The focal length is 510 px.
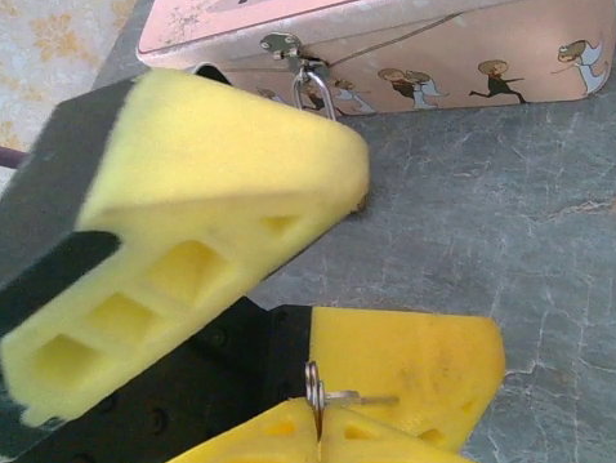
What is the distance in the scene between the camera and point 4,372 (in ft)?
0.245

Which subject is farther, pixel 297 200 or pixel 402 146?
pixel 402 146

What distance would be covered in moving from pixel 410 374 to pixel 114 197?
0.287 feet

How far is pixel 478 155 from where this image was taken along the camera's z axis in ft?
0.771

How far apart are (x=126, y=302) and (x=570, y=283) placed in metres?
0.173

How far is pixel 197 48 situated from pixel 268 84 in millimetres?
42

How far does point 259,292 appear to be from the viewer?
0.979 feet

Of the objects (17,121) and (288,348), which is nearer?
(288,348)

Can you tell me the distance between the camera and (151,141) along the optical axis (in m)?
0.072

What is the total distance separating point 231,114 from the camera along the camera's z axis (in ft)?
0.256

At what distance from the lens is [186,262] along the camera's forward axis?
7.8cm

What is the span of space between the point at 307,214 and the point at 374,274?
18.3 centimetres

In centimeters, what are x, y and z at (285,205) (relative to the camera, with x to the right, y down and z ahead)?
(-0.3, -0.4, 7.1)

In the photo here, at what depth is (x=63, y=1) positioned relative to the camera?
58.3 cm

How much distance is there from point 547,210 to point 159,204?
0.605ft

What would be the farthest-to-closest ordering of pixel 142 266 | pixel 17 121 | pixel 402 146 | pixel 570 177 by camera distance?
pixel 17 121, pixel 402 146, pixel 570 177, pixel 142 266

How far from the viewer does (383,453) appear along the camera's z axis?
0.072 m

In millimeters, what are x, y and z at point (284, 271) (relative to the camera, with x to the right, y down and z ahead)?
(-14, 23, 291)

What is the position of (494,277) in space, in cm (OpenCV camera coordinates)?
(8.0, 2.0, 21.2)

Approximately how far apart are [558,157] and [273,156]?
178mm

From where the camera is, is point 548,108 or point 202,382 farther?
point 548,108

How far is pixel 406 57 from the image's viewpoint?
217mm

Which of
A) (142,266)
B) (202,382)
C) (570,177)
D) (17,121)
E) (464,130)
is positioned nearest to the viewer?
(142,266)
